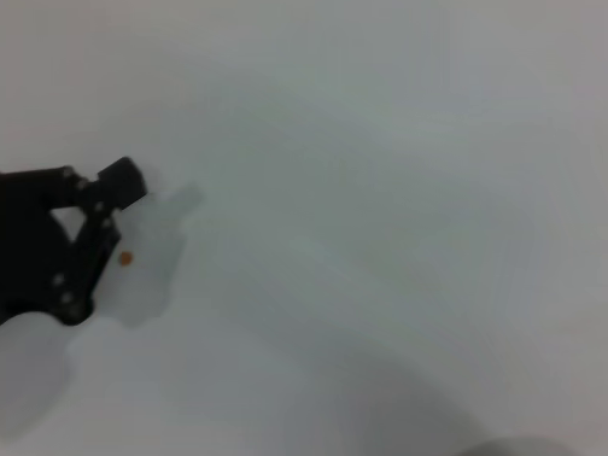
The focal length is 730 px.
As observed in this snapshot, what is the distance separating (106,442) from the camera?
1.219 feet

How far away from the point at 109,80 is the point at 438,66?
20.9cm

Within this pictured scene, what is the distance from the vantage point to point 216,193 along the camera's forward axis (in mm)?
422

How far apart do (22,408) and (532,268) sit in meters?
0.273

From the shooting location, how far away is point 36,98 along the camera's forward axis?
47.8 centimetres

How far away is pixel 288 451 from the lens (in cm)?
35.2

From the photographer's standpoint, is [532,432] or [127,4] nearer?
[532,432]

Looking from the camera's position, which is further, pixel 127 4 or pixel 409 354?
pixel 127 4

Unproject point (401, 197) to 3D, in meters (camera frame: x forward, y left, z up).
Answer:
(0.399, -0.053, 0.017)

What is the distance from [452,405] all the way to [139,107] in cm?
26.1

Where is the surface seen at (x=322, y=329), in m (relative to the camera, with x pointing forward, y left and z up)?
(0.375, -0.010, -0.052)

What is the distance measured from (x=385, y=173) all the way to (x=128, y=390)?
7.07 inches

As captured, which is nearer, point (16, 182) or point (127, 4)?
point (16, 182)

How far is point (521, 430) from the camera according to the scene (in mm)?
336

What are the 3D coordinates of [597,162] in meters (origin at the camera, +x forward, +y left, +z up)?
(0.388, -0.156, 0.035)

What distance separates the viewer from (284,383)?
0.367 metres

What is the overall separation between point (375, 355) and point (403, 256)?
0.055 meters

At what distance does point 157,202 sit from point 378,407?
17.5 cm

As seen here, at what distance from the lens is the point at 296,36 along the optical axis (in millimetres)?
462

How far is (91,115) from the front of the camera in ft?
1.522

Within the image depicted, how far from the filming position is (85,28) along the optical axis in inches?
19.56
